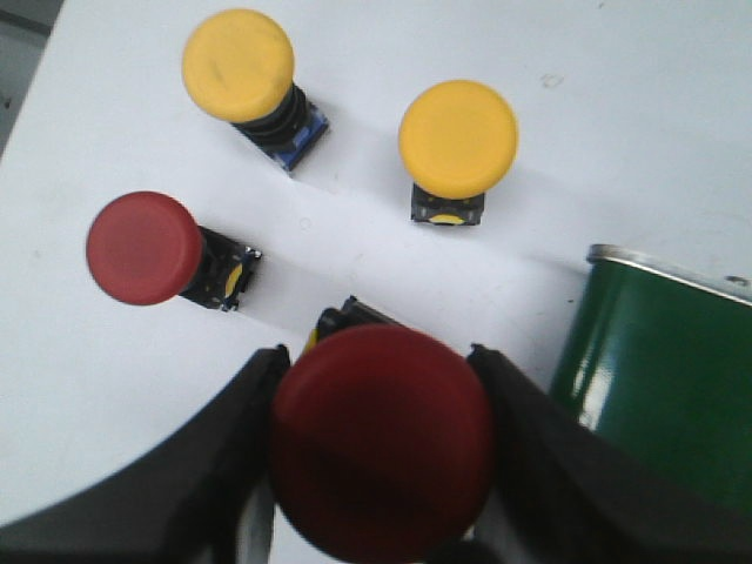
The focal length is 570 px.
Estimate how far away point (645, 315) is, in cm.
18.1
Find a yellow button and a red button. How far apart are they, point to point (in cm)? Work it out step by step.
Yellow button: at (458, 132), depth ≈ 18.6 cm
Red button: at (145, 246), depth ≈ 19.0 cm
Difference across the image ≈ 10.9 cm
Depth difference = 19.0 − 18.6 = 0.4 cm
Straight-line distance = √(difference across the image² + depth difference²) = √(10.9² + 0.4²) = 10.9 cm
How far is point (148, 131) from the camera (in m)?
0.274
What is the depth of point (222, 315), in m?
0.262
